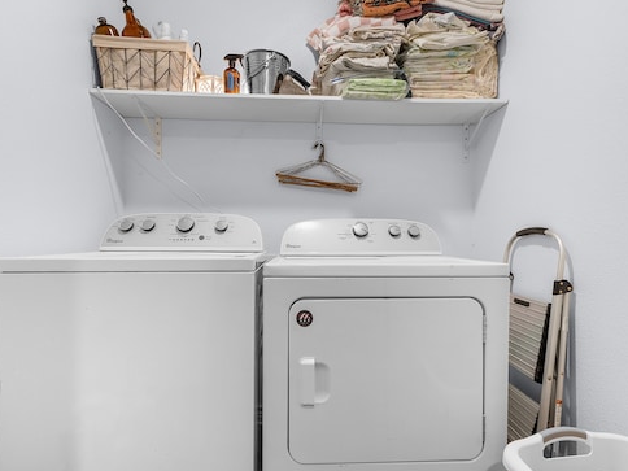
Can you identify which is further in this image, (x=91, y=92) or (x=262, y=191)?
(x=262, y=191)

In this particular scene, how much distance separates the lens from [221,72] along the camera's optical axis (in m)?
1.91

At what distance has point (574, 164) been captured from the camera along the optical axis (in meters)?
1.23

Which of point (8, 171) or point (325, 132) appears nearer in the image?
point (8, 171)

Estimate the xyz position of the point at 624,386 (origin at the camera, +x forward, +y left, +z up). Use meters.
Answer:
(1.04, -0.86, -0.42)

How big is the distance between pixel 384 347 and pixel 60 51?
59.6 inches

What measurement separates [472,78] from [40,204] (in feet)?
5.86

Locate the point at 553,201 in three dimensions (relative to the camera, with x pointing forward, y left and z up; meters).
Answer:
(1.33, -0.85, 0.12)

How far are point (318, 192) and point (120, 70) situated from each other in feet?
3.37

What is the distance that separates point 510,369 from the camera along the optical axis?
5.13 feet

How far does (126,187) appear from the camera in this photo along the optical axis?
6.31ft

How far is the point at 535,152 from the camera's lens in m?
1.45

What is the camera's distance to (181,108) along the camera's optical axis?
175 centimetres

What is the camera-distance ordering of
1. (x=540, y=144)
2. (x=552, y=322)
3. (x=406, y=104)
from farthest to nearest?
(x=406, y=104) → (x=540, y=144) → (x=552, y=322)

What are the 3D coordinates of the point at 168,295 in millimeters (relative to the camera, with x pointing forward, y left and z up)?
(980, 380, -156)

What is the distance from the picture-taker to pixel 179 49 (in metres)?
1.59

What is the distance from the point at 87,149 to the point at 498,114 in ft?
5.93

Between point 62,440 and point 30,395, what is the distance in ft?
0.47

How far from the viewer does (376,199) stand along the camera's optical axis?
6.50 feet

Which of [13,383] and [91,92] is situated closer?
[13,383]

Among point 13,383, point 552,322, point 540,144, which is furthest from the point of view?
point 540,144

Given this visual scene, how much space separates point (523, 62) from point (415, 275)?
1.12 metres

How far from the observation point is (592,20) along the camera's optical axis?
1.16m
